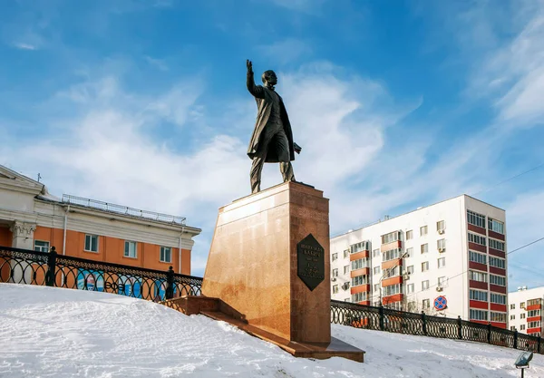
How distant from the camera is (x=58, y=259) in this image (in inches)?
583

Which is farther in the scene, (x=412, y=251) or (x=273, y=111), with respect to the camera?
(x=412, y=251)

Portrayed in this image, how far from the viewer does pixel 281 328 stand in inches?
416

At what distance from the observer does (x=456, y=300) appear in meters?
58.0

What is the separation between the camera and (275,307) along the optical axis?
10789 millimetres

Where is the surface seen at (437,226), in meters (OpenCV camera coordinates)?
(15.00, 3.37, 61.69)

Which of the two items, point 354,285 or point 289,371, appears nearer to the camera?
point 289,371

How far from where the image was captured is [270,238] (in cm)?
1130

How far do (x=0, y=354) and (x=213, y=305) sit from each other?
16.5 ft

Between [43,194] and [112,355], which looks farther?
[43,194]

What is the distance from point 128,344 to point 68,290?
142 inches

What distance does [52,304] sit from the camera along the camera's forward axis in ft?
33.2

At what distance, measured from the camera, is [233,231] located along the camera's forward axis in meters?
12.3

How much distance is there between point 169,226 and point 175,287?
2580cm

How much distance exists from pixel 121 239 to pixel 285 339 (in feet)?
102

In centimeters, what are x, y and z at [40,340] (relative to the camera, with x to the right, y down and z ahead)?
(-276, 180, 811)

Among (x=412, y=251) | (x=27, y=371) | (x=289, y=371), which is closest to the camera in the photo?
(x=27, y=371)

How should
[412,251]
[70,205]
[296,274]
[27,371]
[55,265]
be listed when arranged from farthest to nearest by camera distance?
[412,251], [70,205], [55,265], [296,274], [27,371]

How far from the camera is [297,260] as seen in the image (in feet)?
35.7

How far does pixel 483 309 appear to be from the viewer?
58.3m

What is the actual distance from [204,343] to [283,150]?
4509 millimetres

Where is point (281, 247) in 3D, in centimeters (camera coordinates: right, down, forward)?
(15, 94, 1103)

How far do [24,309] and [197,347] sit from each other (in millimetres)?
2625
